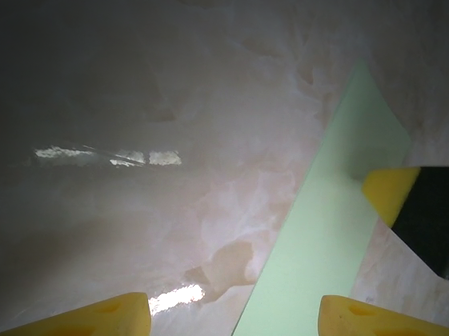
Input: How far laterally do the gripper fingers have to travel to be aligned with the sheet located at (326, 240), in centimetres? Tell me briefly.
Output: Best guess: 5.9 cm right.
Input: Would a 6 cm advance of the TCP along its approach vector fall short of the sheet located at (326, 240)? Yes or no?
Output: Yes
